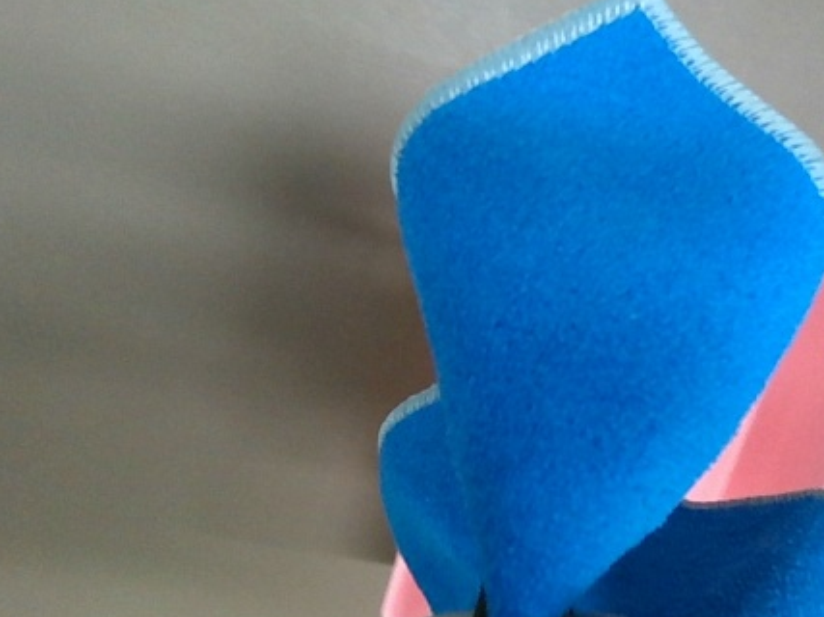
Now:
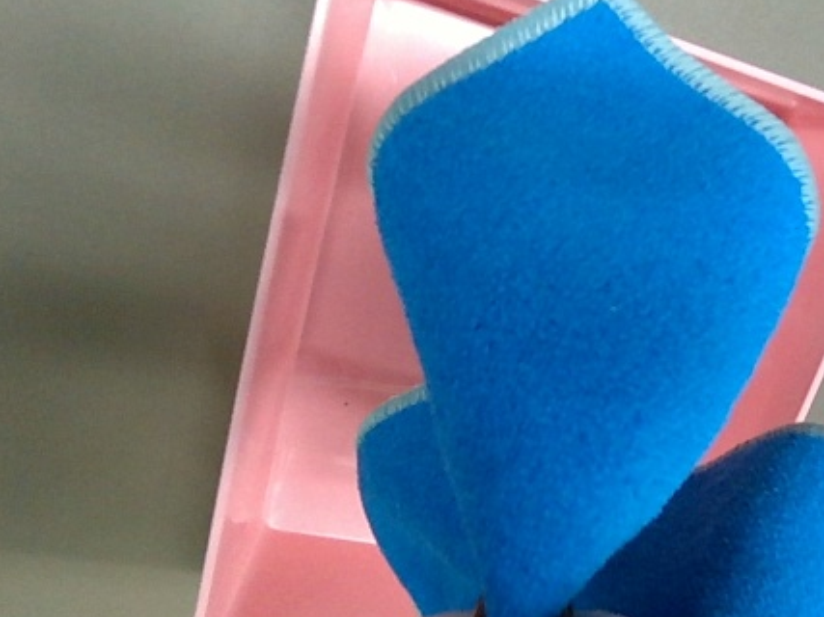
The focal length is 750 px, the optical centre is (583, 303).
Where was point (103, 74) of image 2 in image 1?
[329, 167]
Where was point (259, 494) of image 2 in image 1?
hidden
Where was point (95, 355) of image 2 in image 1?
[297, 382]
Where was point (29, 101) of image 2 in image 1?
[275, 187]
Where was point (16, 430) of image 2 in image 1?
[231, 441]
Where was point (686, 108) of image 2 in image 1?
moved
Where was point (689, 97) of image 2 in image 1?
moved
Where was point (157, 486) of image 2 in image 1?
[332, 490]
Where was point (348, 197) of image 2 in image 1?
hidden
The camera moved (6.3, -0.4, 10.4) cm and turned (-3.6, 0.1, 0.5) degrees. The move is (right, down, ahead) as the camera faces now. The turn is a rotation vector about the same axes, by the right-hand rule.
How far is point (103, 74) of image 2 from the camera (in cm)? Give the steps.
Match in image 1: (329, 167)
Lens distortion: small
Corrected for the turn = (329, 167) rotated by (3.6, -0.1, -0.5) degrees = (323, 120)
Disparity in x = 323 - 103 = 220 px
Pixels from centre = 323 - 583 = -260 px
Depth = (focal length * move right - pixels from centre * move ahead) / disparity = (750 * 6.3 - (-260) * 10.4) / 220 = (4725 - (-2704)) / 220 = 7429 / 220 = 33.8 cm
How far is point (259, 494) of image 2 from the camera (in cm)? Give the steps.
Match in image 1: hidden, so can't triangulate
Estimated depth ≈ 38.8 cm
